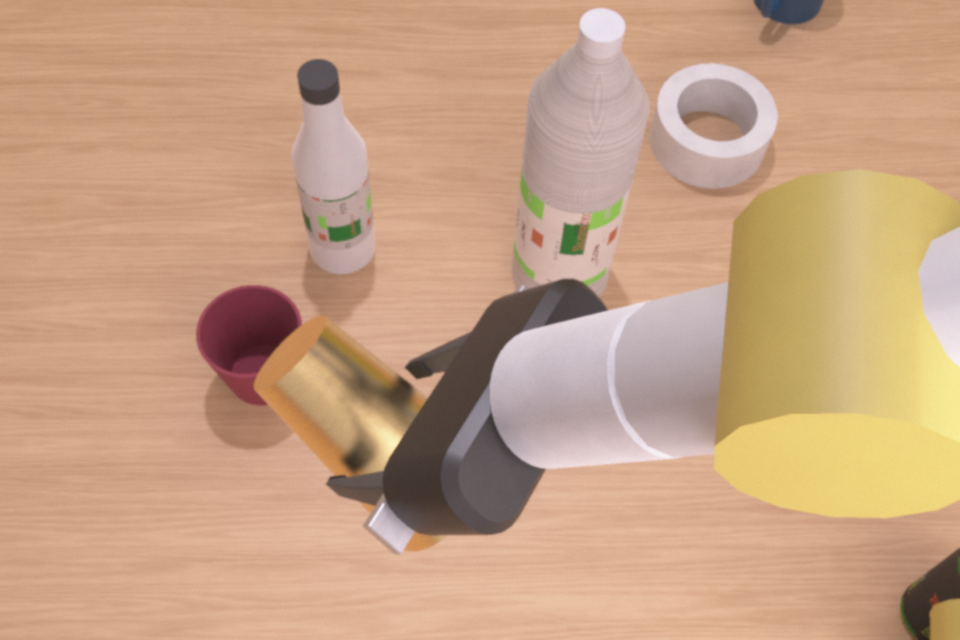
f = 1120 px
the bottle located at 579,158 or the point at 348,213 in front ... bottle located at 579,158
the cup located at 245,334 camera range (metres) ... 0.945
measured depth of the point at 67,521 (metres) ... 0.886
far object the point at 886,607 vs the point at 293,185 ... point at 293,185
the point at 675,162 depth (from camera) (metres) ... 1.051
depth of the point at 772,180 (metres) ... 1.069
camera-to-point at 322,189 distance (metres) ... 0.892
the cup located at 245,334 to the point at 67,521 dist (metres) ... 0.205
